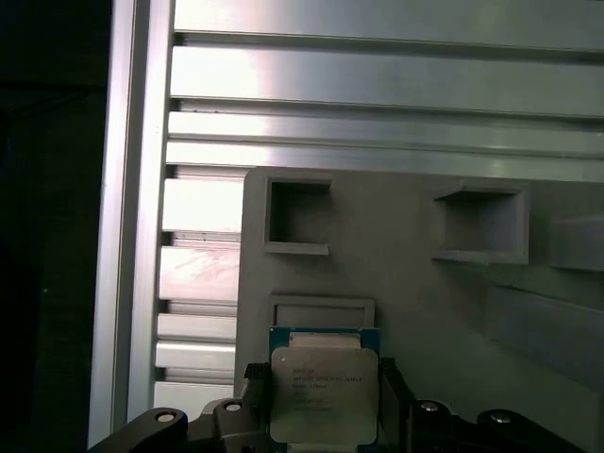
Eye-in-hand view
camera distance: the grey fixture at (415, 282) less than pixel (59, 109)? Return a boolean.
true

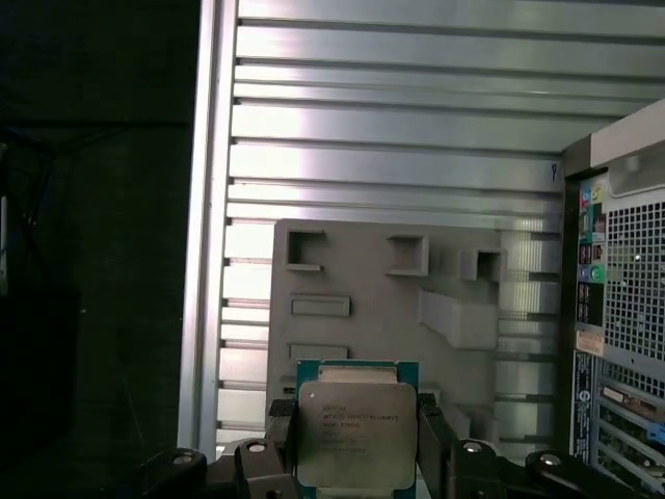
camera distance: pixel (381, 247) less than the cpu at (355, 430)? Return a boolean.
false

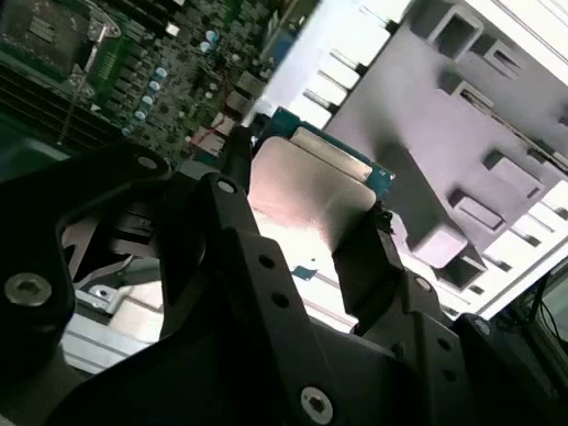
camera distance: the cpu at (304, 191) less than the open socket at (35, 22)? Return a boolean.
true

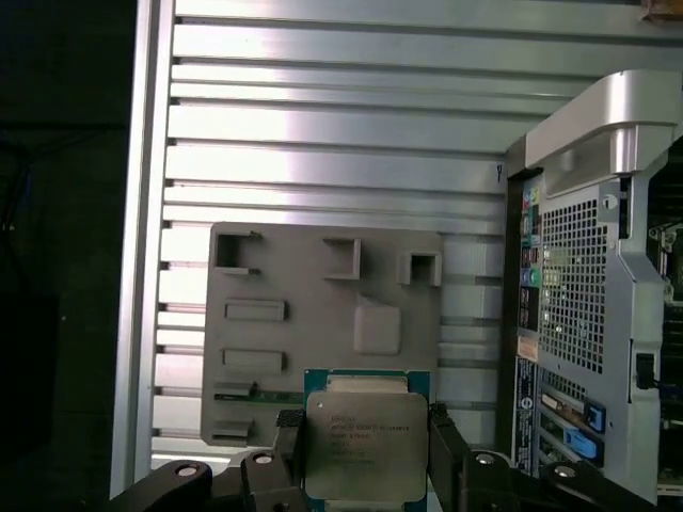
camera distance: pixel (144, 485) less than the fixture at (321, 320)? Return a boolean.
true

